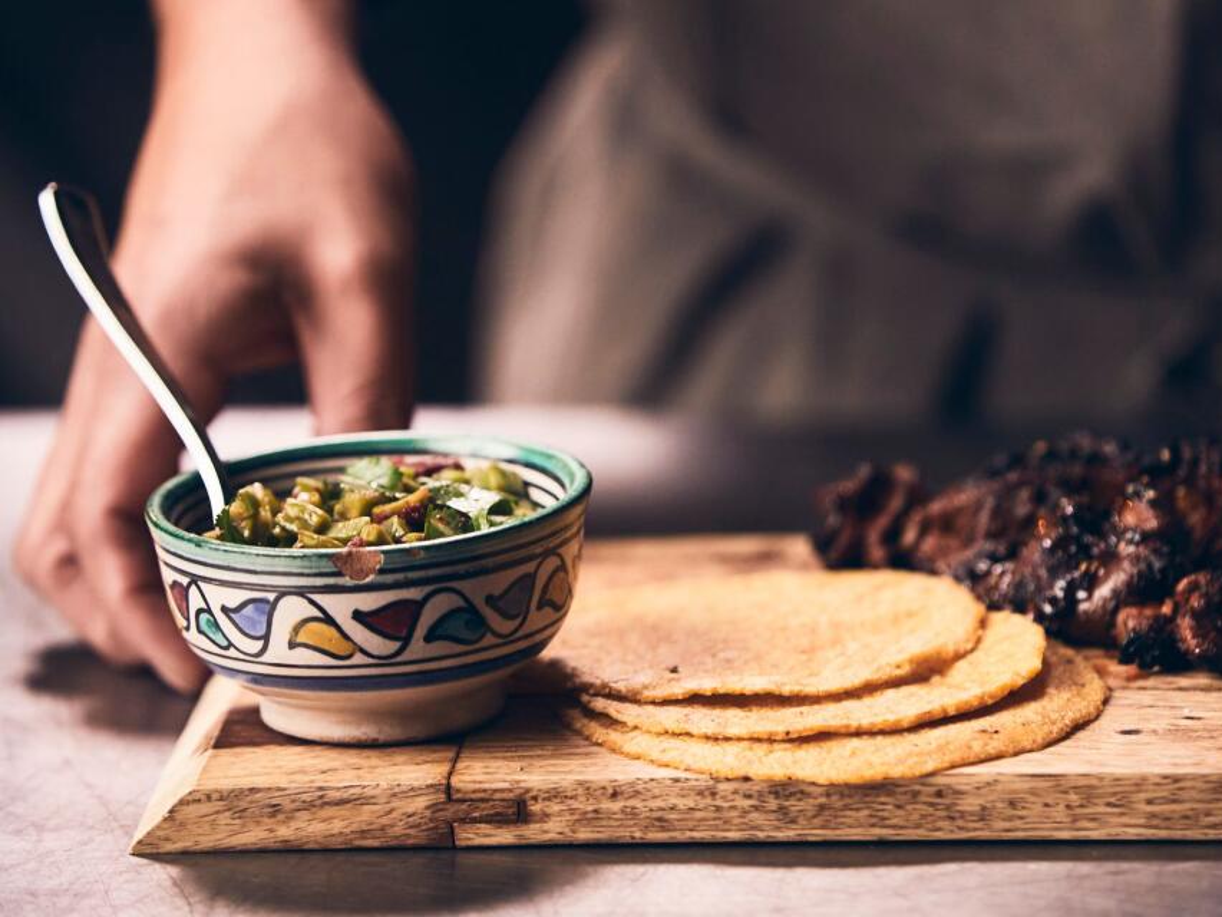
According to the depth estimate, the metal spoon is 75.9 centimetres from the camera.
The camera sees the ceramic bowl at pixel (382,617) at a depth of 68.1 centimetres.
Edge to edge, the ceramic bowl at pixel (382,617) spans 10.5 centimetres.
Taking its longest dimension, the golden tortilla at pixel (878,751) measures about 13.6 centimetres.
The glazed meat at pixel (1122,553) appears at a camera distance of 79.1 centimetres.
